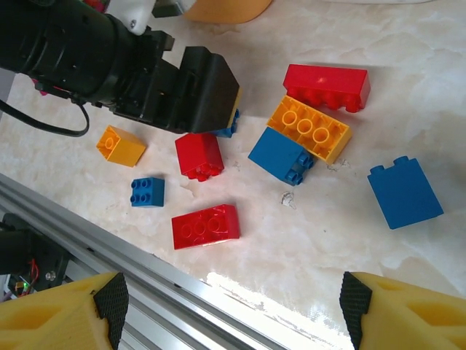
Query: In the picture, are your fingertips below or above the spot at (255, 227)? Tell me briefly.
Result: In the picture, the fingertips are below the spot at (255, 227).
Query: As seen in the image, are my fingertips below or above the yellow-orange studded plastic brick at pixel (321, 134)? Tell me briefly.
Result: The fingertips appear below the yellow-orange studded plastic brick at pixel (321, 134) in the image.
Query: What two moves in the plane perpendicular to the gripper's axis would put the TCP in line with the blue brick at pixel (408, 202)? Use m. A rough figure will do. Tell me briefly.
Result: Shift 0.11 m to the right and 0.02 m down.
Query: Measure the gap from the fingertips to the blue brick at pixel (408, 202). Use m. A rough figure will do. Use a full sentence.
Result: The separation between the fingertips and the blue brick at pixel (408, 202) measures 0.14 m.
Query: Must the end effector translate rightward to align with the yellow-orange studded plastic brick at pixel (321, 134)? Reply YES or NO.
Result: YES
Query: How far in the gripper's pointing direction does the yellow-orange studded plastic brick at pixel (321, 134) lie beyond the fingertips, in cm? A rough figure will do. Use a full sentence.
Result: The forward distance from the fingertips along the tool axis to the yellow-orange studded plastic brick at pixel (321, 134) is 15 cm.
